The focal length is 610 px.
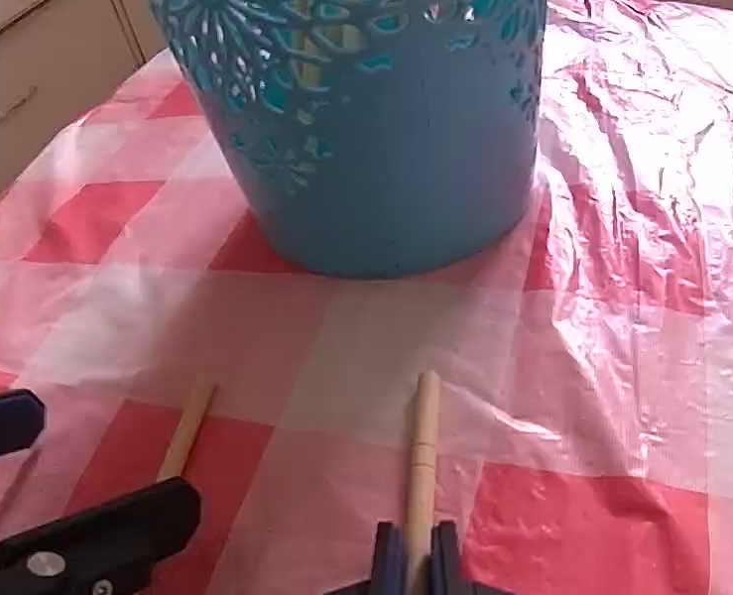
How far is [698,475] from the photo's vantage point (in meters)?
0.121

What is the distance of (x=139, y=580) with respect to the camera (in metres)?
0.103

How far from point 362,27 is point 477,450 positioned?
102 mm

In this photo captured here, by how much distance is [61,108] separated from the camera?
1.263 m

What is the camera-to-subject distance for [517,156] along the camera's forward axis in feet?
0.580

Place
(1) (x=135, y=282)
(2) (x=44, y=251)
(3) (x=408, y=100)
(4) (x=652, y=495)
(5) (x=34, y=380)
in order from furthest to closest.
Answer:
(2) (x=44, y=251) → (1) (x=135, y=282) → (5) (x=34, y=380) → (3) (x=408, y=100) → (4) (x=652, y=495)

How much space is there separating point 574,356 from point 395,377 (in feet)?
0.157

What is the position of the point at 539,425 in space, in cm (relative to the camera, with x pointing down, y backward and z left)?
(3.0, -14.0, -4.1)

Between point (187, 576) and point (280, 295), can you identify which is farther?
point (280, 295)

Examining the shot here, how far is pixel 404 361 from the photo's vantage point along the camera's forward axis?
16.4 cm

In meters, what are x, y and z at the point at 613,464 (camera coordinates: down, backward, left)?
(0.037, -0.128, -0.057)

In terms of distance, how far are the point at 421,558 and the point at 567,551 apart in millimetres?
32

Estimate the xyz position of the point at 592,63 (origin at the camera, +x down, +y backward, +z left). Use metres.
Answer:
(-0.119, -0.271, -0.107)

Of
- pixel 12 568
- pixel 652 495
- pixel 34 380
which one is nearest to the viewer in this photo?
pixel 12 568

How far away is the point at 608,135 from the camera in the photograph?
0.224m

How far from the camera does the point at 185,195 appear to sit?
25.2 cm

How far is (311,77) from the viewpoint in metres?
0.138

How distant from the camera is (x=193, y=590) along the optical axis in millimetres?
126

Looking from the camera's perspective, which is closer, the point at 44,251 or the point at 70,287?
the point at 70,287

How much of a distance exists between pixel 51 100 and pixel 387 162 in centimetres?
136.8

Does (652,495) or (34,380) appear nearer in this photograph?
(652,495)

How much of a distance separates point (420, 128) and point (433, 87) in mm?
12

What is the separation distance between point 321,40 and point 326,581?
12.0 cm
